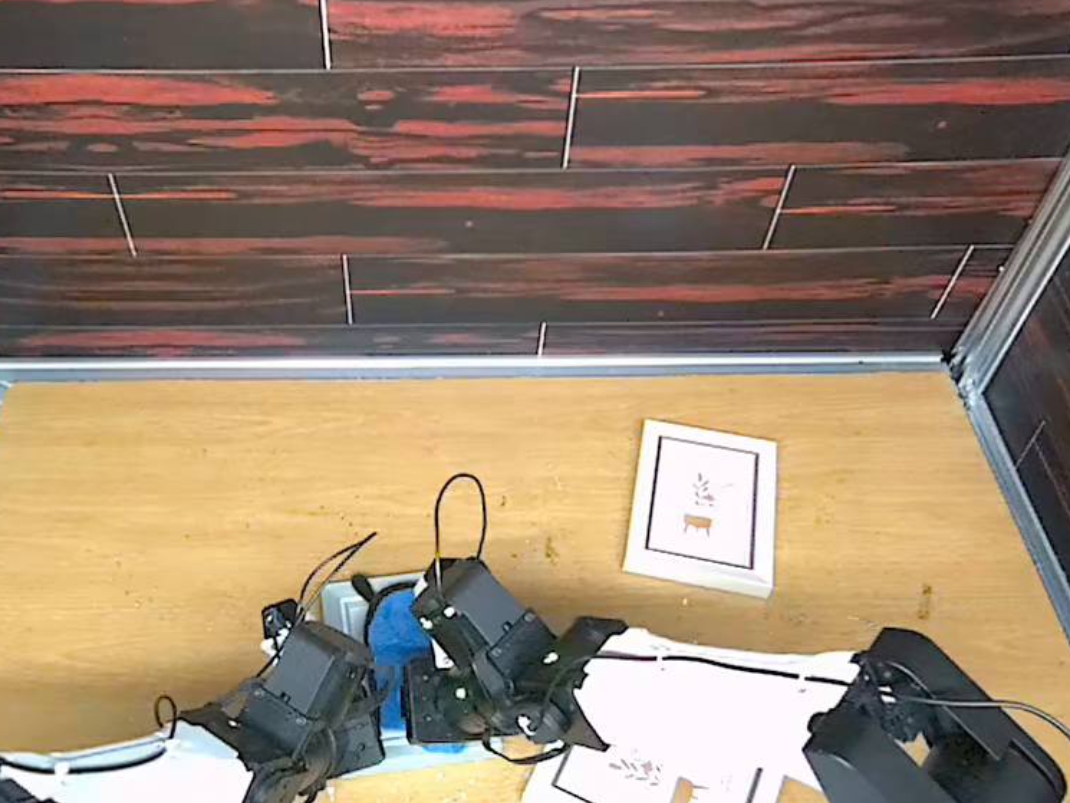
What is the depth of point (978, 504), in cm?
111.6
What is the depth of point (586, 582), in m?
1.046
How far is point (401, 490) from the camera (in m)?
1.125
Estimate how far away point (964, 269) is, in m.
1.165
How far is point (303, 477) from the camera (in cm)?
113.8
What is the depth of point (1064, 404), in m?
1.087
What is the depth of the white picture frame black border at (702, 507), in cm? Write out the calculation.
True span ≈ 14.7 cm
Opposite edges: (629, 499), (775, 515)
Span in the image = √((775 − 629)² + (515 − 499)²) = 147 px
Focal length ≈ 1050 px
Distance = focal length × true span ÷ span in the image = 1050 × 14.7 ÷ 147 = 105.0 cm
